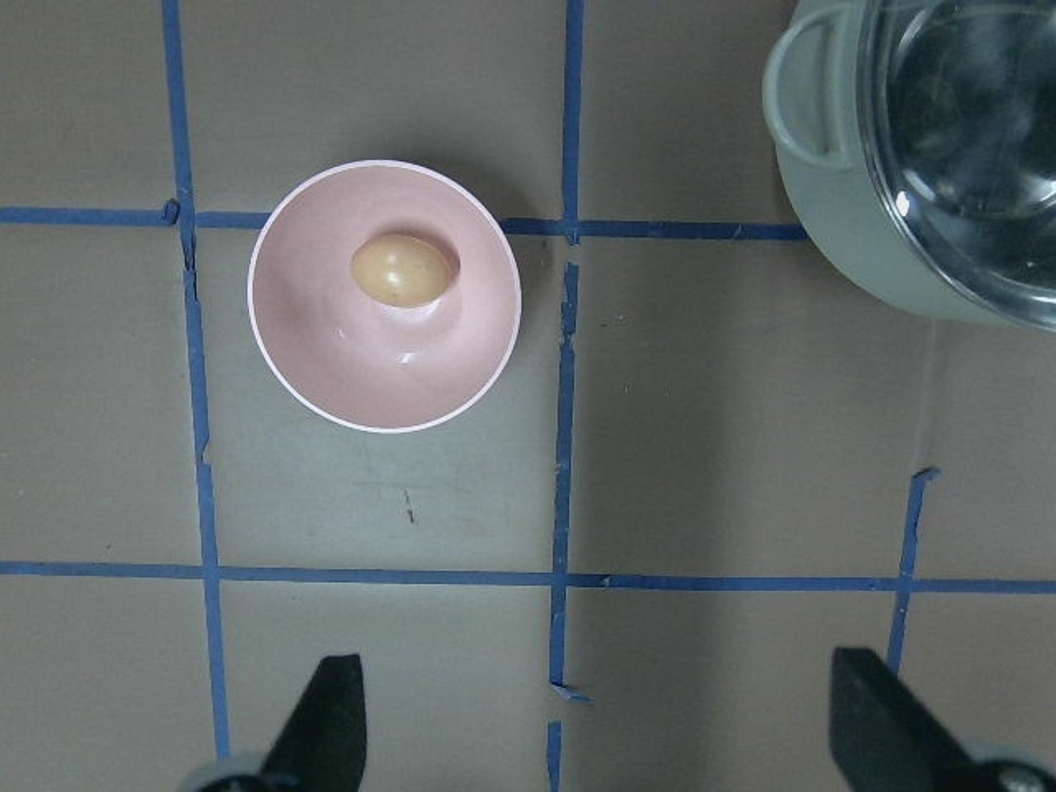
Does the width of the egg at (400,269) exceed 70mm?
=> no
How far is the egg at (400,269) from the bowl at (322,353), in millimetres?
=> About 73mm apart.
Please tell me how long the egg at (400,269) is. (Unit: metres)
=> I'd put the egg at (400,269) at 0.061m.
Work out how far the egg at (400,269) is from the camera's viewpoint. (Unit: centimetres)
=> 44.8cm.
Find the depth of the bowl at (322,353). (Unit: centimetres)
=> Roughly 46.7cm.
